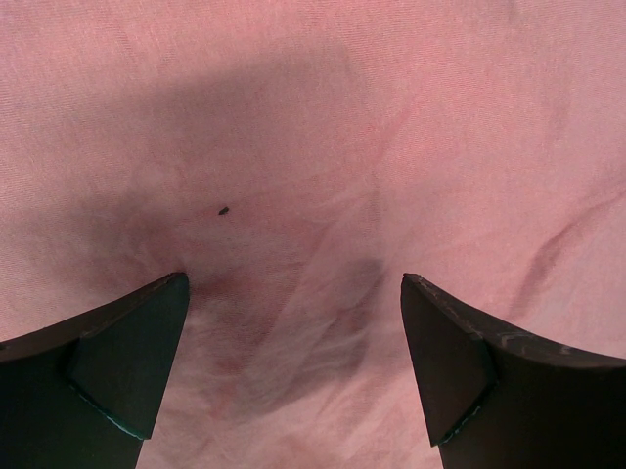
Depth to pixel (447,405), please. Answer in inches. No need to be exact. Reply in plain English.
The depth of pixel (447,405) is 4in.
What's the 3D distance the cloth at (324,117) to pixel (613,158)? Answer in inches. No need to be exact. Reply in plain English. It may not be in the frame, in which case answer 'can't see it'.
A straight line from the cloth at (324,117) to pixel (613,158) would be 6in long.
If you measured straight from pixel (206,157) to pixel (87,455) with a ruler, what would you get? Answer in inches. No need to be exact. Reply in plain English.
Straight-line distance, pixel (206,157) to pixel (87,455): 4in.
